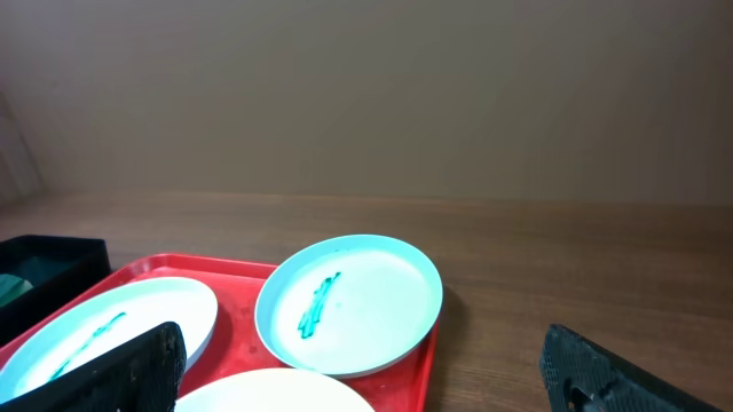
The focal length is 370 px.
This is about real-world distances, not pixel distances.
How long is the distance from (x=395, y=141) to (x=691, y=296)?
1.372ft

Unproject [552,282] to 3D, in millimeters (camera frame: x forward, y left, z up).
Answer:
(405, -207, -85)

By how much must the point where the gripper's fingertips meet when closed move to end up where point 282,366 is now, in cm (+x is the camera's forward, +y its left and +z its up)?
(23.2, 7.1, -10.9)

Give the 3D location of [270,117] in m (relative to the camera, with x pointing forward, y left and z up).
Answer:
(0.657, 0.163, 0.155)

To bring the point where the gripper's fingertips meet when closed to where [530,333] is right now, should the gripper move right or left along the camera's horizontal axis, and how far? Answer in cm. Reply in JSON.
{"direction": "right", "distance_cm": 15.4}

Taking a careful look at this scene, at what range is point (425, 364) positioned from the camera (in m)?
0.301

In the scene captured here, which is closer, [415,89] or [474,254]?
[474,254]

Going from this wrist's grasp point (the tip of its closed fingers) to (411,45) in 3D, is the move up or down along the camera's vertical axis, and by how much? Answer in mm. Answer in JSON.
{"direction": "up", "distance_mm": 271}

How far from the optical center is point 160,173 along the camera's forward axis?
2.550 feet

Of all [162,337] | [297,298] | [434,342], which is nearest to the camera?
[162,337]

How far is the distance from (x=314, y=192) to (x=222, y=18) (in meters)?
0.329

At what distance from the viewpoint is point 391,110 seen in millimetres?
596

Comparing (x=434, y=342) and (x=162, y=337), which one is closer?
(x=162, y=337)

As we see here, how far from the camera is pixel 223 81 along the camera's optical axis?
0.653m

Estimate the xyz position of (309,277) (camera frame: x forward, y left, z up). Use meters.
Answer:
(0.417, 0.060, -0.082)

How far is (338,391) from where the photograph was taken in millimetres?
276

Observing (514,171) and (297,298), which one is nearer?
(297,298)

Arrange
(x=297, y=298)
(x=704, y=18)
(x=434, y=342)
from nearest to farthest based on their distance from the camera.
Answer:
(x=434, y=342), (x=297, y=298), (x=704, y=18)

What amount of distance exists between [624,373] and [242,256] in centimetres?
49.6

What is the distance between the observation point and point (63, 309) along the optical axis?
1.326ft

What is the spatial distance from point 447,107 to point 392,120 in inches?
3.51

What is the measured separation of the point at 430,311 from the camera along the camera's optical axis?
0.348 metres

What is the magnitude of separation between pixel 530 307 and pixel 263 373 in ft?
0.857

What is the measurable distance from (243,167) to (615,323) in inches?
24.60

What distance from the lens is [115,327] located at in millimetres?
390

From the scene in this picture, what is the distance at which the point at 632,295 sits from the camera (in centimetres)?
37.3

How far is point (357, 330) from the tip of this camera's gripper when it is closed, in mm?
269
